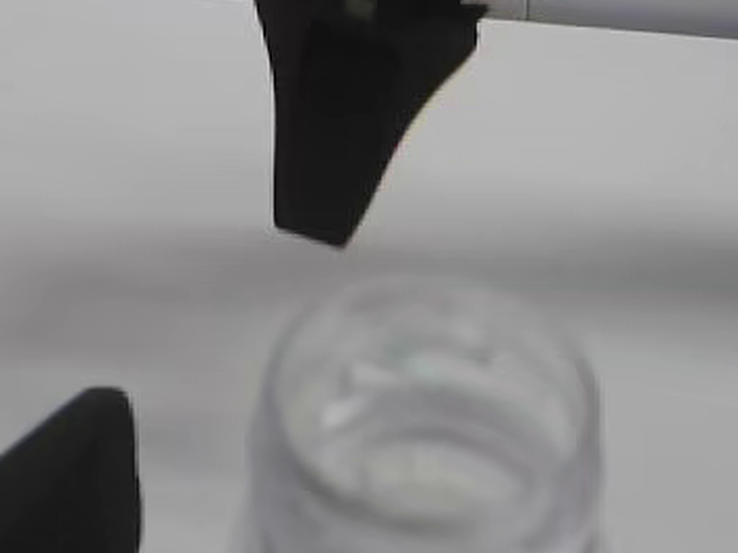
Q1. What's the move from fingertips to the bottle near column 423, row 529, per gripper axis (mm)?
A1. left 9 / down 124 / forward 131

